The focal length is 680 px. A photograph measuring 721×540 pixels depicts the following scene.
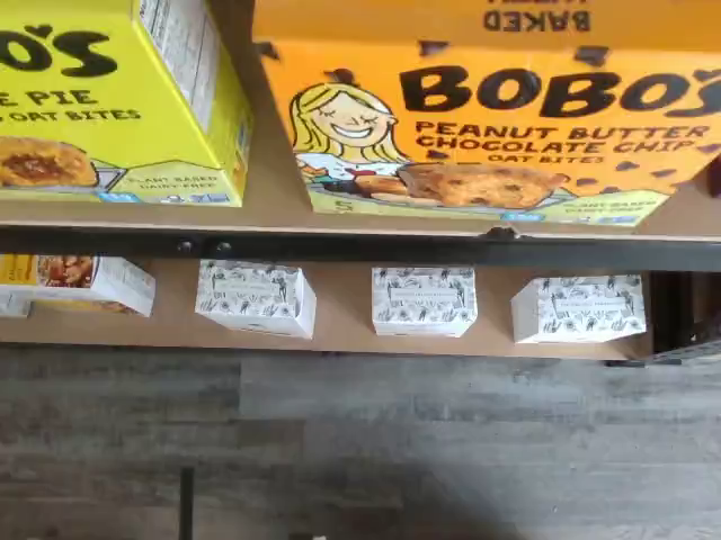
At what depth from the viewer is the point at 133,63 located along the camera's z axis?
21.2 cm

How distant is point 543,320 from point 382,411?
336 millimetres

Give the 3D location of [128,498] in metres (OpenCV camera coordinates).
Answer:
(-0.357, 0.321, 1.012)

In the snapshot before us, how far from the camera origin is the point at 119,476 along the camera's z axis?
3.341 ft

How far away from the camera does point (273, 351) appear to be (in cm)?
104.4

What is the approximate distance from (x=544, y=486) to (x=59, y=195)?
0.849 m

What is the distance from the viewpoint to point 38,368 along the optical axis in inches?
41.42

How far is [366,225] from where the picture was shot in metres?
0.327

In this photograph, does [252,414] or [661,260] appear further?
[252,414]

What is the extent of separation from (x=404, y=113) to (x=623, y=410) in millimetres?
899

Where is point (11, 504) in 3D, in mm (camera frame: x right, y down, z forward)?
(-536, 333, 1021)

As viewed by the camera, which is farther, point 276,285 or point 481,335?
point 481,335

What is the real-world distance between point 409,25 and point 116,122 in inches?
4.75

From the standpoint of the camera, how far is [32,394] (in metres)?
1.046

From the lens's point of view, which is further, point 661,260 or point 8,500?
point 8,500

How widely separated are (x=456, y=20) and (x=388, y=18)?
19 millimetres

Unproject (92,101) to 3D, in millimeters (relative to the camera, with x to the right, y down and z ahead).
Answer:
(-95, -62, 234)

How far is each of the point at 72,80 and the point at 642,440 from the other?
3.163 ft

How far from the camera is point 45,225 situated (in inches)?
13.32

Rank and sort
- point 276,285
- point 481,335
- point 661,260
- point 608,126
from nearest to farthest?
point 608,126, point 661,260, point 276,285, point 481,335

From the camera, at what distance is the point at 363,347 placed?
96.3 centimetres

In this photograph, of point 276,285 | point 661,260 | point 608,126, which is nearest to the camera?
point 608,126

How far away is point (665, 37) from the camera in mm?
184
